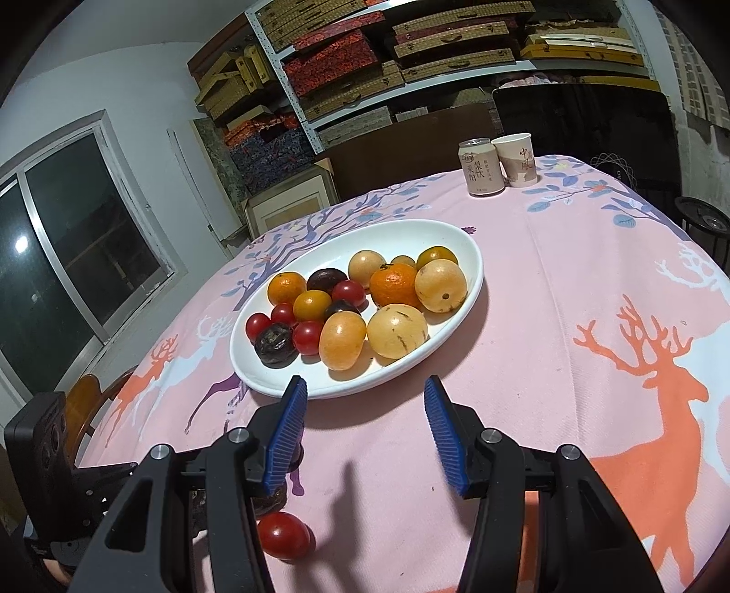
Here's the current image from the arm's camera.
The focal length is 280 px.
### depth check: the paper cup at column 515, row 160 beyond the plate at column 474, row 256?
A. Yes
B. No
A

### quick q: the drink can at column 478, row 169 under 20 inches from the cam?
A. No
B. Yes
B

### Please compute the straight-line distance between the tomato at column 283, row 534 and the plate at column 474, row 256.
A. 9.6 inches
B. 14.3 inches
A

### How far is the tomato at column 283, row 534 from me, looking through this camera?
A. 0.4 inches
B. 4.2 inches
C. 2.0 inches
D. 0.9 inches
B

### Along the viewing direction, how far away is the point at column 506, row 219?
A. 12.6 inches
B. 26.4 inches
C. 6.0 inches
A

### For the point at column 367, row 520 and the point at column 308, row 354, which is farther from the camera?
A. the point at column 308, row 354
B. the point at column 367, row 520
A

